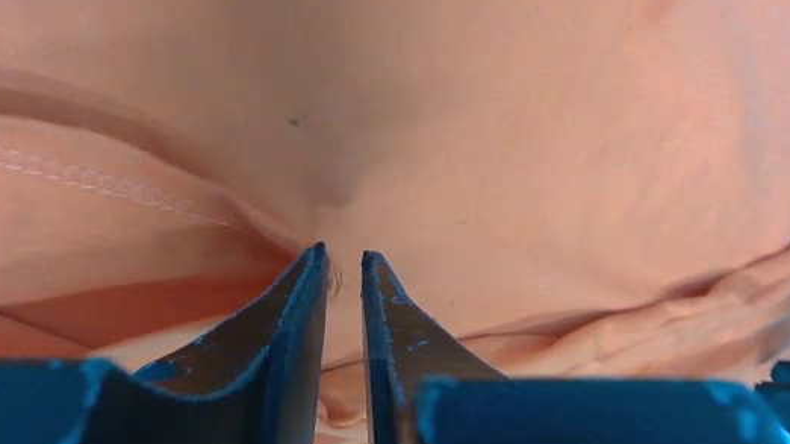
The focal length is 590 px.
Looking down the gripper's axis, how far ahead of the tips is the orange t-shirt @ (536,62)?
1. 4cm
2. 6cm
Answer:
2
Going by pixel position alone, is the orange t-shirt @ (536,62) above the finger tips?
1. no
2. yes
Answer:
2
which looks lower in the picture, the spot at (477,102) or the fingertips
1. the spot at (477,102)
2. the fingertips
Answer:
2
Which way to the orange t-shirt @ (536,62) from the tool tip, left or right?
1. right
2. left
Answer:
1
